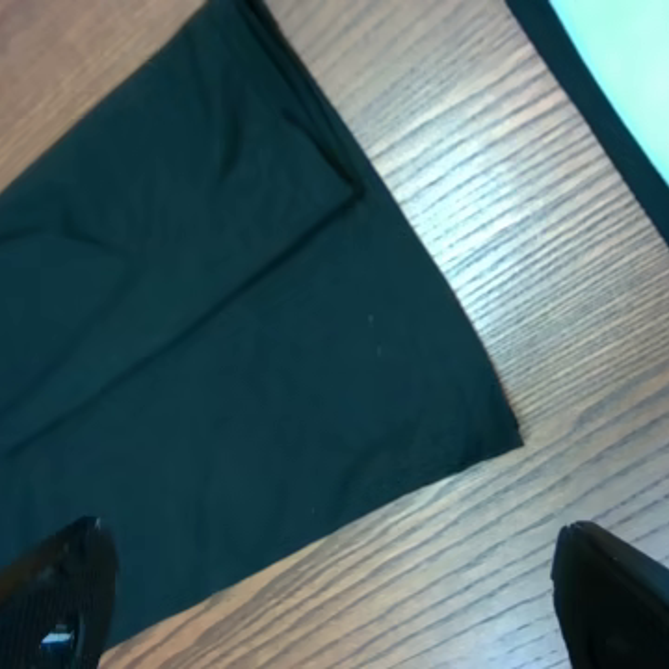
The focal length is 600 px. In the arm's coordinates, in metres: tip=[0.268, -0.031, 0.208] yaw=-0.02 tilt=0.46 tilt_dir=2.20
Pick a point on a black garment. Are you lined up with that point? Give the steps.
Black garment: at (179, 361)
Going straight down, the gripper lands at: (458, 374)
Offset right in the image ≈ -0.161 m
Offset up in the image ≈ -0.001 m
Image right, in the arm's axes = (cos(yaw), sin(yaw)) = (cos(-0.02), sin(-0.02)) = (1.000, -0.020)
Image up, in the arm's axes = (-sin(yaw), cos(yaw)) = (0.020, 1.000)
Move = offset right · image right + offset up · image up = -0.161 · (1.000, -0.020) + (-0.001) · (0.020, 1.000) = (-0.161, 0.002) m
New position = tip + move = (0.268, -0.031) + (-0.161, 0.002) = (0.107, -0.029) m
Distance to move = √((-0.161)² + 0.002²) = 0.161 m
Lined up (within 0.02 m)? 0.161 ≥ 0.02, so no
